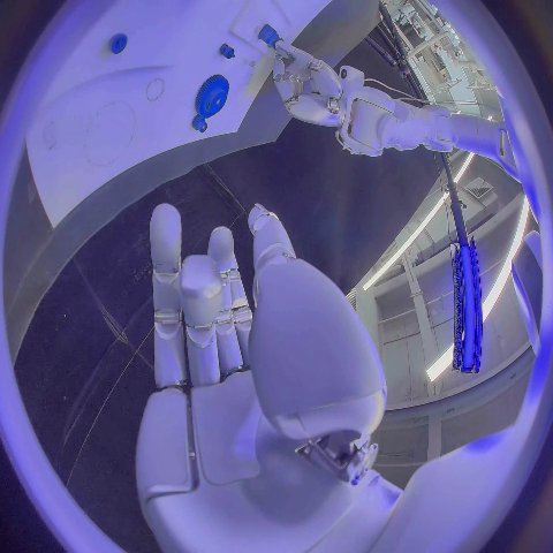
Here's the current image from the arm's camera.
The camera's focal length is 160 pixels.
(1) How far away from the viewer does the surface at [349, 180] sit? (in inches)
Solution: 34.5
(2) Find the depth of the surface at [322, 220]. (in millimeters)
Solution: 1016
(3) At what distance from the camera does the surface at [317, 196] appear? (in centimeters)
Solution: 94.2
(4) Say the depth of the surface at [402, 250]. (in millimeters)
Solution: 1819
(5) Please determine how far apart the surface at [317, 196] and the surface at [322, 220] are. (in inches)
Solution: 5.6
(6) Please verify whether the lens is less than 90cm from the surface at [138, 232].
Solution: Yes
